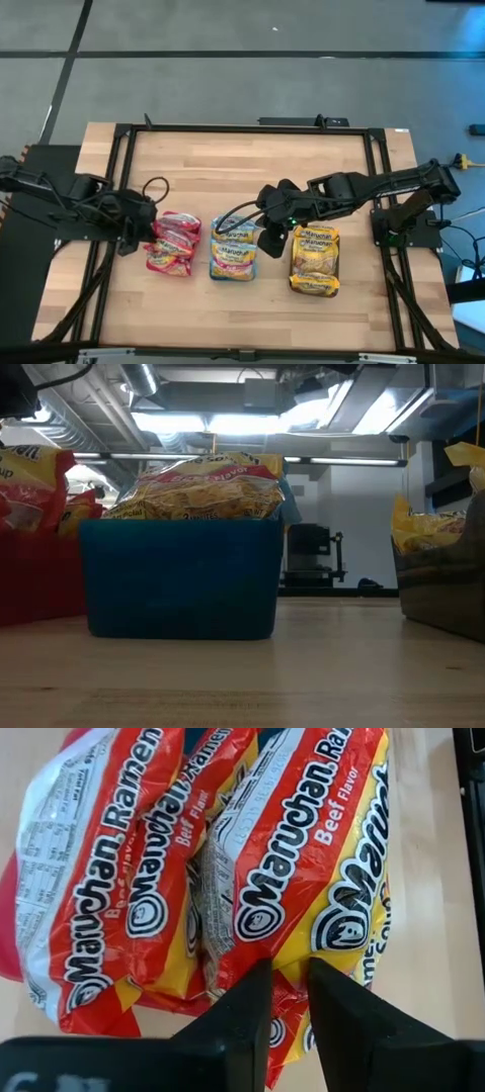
Lining the jaws up with the beef-flavour packets at pixel (295, 859) requires a translation of 1 millimetre to the right and 37 millimetres up.
